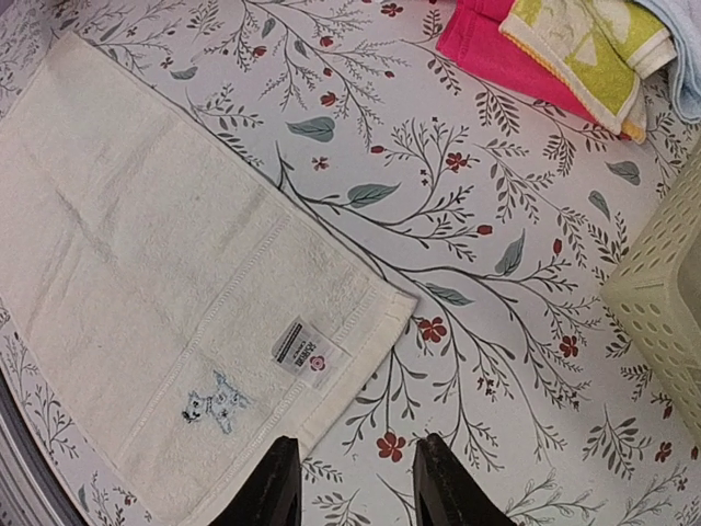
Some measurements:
Does the cream towel at x=161, y=273 come before or after the image centre in a right-to-left scan?
[A] after
[B] before

[A]

If you swept your gaze across the photo from one side edge to the other, which edge, left or right, should you start from to reach the cream towel at x=161, y=273 as early as possible?
[A] left
[B] right

[A]

